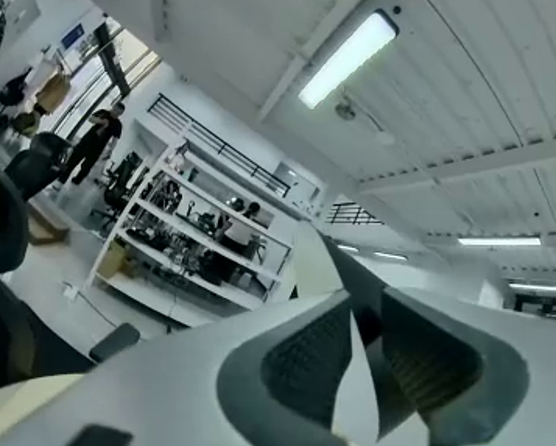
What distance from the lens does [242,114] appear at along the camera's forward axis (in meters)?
3.341

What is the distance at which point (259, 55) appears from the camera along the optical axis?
7.522 feet

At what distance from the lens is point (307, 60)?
1715 millimetres

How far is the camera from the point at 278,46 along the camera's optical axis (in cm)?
200.9

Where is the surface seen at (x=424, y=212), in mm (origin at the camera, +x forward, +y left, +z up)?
(3614, -2528, 97)

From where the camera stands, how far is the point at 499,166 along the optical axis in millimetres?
1489

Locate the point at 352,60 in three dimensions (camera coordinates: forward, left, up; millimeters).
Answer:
(1296, -440, 1098)

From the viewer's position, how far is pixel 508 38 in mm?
688

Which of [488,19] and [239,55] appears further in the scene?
[239,55]

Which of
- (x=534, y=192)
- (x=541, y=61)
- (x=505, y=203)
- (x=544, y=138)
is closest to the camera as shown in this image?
(x=541, y=61)

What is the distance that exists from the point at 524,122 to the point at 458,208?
6.575 feet

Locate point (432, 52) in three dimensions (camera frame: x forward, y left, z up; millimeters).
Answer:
(1155, -1040, 1235)

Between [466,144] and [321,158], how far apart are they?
228.6 cm

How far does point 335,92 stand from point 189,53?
2338mm

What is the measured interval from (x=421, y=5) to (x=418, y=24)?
14.5 cm

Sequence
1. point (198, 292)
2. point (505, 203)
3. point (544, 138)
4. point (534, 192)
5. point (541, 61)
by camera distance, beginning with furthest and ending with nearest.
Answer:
point (198, 292)
point (505, 203)
point (534, 192)
point (544, 138)
point (541, 61)

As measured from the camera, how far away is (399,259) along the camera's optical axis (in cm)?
598.8

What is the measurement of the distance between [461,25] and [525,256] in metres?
4.850

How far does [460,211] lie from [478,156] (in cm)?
149.1

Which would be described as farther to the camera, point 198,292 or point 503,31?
point 198,292

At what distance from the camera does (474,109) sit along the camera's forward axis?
1.345 m

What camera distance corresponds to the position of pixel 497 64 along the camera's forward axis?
0.891 m
